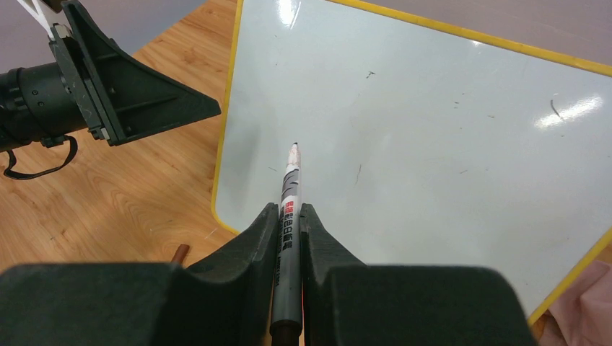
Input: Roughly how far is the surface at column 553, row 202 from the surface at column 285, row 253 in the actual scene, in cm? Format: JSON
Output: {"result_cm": 23.2}
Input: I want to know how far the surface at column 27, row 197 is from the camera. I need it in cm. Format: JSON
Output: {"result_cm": 45.5}
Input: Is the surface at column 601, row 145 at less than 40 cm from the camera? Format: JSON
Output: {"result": true}
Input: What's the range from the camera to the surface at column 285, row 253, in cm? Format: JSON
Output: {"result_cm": 11.2}
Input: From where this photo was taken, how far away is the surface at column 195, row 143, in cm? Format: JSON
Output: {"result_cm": 48.7}
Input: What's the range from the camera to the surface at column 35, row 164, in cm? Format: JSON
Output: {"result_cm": 48.1}
